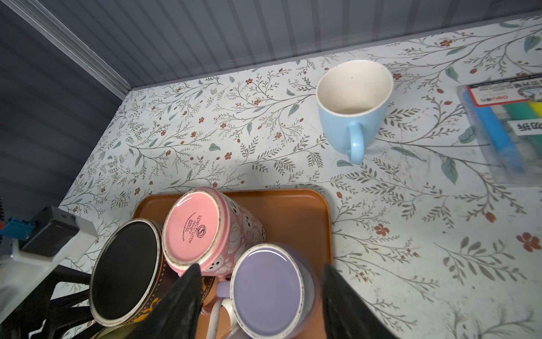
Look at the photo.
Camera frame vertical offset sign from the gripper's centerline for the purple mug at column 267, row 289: Down
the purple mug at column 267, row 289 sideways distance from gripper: Right by 0.7 centimetres
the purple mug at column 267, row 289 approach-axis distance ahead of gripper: 4.8 centimetres
